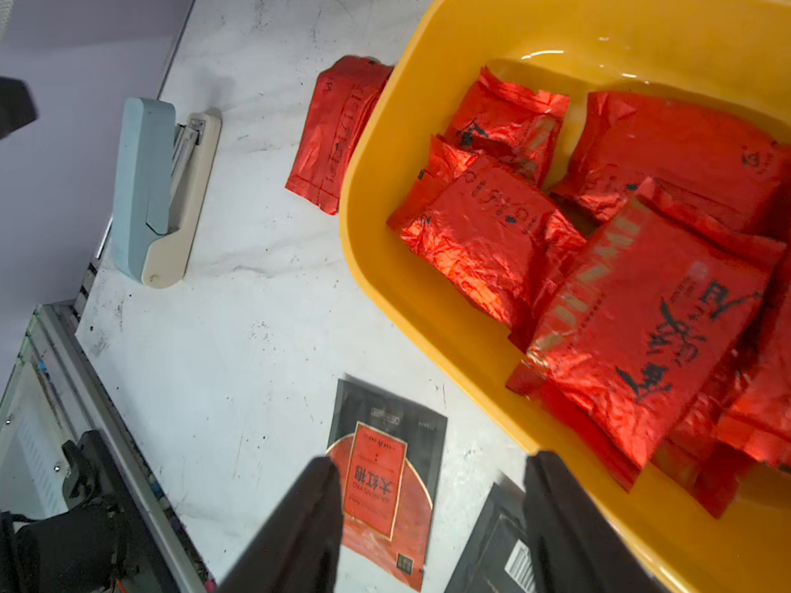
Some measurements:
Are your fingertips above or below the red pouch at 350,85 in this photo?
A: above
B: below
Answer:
B
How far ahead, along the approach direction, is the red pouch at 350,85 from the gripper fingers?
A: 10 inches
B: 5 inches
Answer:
A
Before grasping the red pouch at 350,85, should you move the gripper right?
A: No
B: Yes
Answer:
A
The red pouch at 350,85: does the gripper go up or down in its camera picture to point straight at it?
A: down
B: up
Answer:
B
